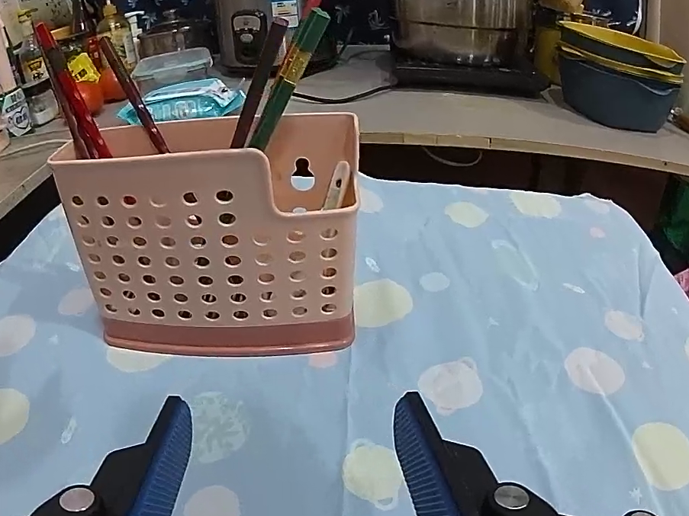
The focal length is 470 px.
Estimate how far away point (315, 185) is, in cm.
31.0
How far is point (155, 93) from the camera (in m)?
0.709
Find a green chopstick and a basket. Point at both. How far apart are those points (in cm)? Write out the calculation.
Green chopstick: at (309, 33), depth ≈ 19.7 cm
Basket: at (203, 250), depth ≈ 27.2 cm
Gap across the image ≈ 11.3 cm
Depth gap = 27.2 - 19.7 = 7.5 cm
Total distance = sqrt(gap across the image^2 + depth gap^2) = sqrt(11.3^2 + 7.5^2) = 13.6 cm
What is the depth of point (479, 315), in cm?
33.1
